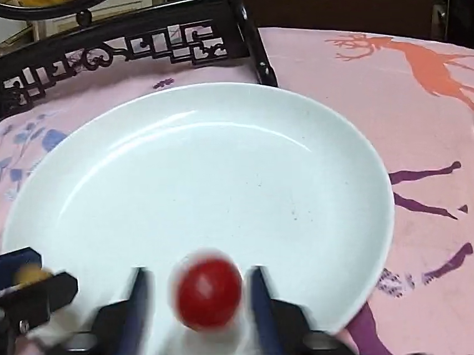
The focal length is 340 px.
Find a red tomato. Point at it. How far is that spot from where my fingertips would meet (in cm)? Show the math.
Where the fingertips would meet: pixel (204, 284), depth ≈ 12.9 cm
Red tomato: pixel (207, 290), depth ≈ 11.3 cm
Ahead = object depth - fingertip depth = 11.3 - 12.9 = -1.6 cm
Right of the fingertips ≈ 0.1 cm
Down from the fingertips ≈ -0.3 cm
Distance = √(ahead² + right² + down²) = √((-1.6)² + 0.1² + (-0.3)²) = 1.6 cm
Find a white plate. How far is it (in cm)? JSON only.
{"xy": [260, 175], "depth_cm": 24.5}
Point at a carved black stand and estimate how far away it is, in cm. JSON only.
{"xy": [201, 30], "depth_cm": 36.6}
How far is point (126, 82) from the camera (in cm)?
41.1
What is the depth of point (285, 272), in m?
0.188
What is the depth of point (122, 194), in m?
0.258
